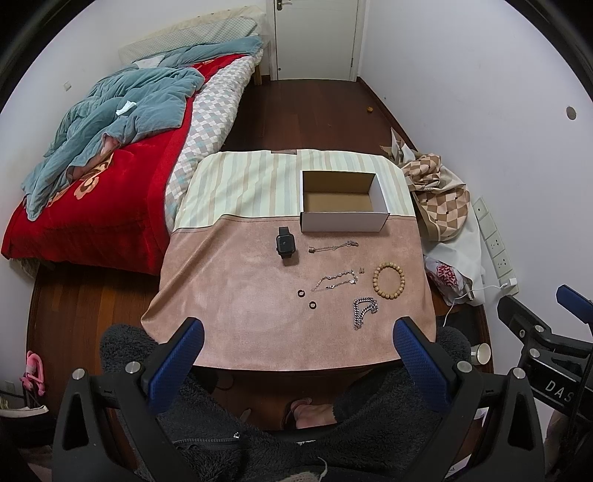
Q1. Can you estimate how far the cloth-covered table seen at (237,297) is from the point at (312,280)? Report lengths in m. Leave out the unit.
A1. 0.149

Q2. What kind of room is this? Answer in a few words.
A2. A bedroom with a wooden floor

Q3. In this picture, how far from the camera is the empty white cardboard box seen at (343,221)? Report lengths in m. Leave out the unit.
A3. 0.452

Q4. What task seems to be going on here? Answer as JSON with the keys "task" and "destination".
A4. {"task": "putting away jewelry and accessories", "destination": "open box"}

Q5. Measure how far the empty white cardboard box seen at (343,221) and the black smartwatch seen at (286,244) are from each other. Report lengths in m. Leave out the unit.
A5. 0.127

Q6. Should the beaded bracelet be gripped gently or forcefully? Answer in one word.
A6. Gently

